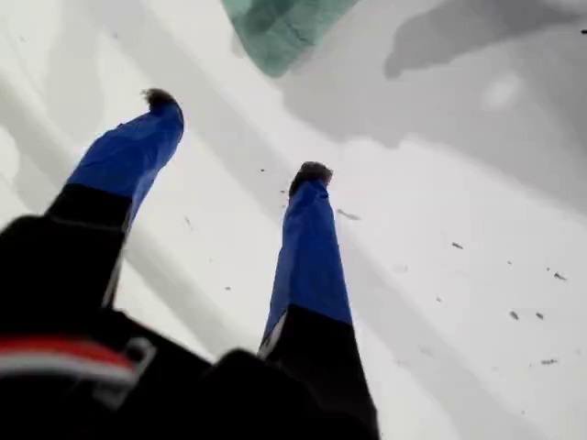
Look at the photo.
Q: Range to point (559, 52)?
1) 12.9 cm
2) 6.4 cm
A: 1
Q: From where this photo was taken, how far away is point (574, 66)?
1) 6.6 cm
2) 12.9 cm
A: 2
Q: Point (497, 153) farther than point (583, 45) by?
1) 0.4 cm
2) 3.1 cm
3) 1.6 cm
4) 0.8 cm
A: 2
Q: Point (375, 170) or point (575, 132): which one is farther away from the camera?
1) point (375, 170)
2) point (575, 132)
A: 1
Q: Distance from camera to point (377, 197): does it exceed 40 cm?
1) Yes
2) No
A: 2
